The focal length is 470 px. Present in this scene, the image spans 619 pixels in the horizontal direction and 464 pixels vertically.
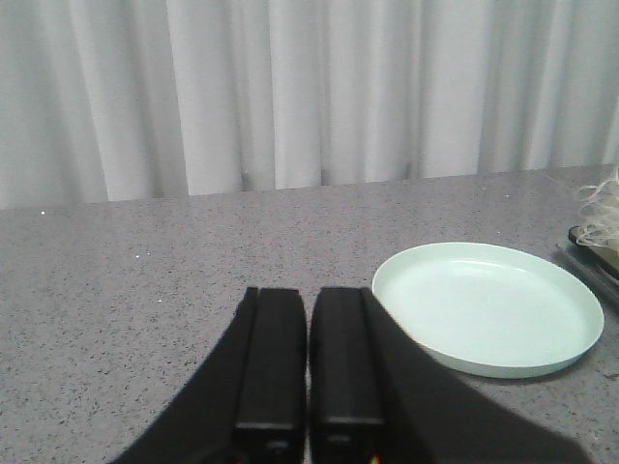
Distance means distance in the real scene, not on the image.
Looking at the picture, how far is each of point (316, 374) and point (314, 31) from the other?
2.111ft

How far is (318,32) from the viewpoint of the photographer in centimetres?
67.2

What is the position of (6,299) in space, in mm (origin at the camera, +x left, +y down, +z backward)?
(301, 88, -473)

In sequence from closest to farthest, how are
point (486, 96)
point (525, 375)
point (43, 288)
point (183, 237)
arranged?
point (525, 375), point (43, 288), point (183, 237), point (486, 96)

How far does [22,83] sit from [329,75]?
0.43 meters

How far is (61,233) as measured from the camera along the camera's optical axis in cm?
61.3

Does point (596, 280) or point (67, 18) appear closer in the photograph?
point (596, 280)

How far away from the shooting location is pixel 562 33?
680mm

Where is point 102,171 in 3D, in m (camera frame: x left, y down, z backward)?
(0.316, -0.059, -0.725)

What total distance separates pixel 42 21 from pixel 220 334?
0.51 m

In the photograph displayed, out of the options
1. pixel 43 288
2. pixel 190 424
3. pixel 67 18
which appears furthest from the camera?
pixel 67 18

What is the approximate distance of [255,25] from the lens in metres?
0.66

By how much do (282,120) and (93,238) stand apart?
0.30 meters

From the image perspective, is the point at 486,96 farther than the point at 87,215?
Yes

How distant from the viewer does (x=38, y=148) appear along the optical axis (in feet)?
2.29

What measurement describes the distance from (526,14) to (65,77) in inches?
26.07

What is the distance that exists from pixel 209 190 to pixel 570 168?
57.6 cm

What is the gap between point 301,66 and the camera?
66.6 centimetres

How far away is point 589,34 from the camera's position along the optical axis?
2.325ft

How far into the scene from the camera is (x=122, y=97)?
2.194 feet

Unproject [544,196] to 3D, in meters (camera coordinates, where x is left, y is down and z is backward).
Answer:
(-0.327, -0.019, -0.668)

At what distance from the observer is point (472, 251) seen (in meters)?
0.49
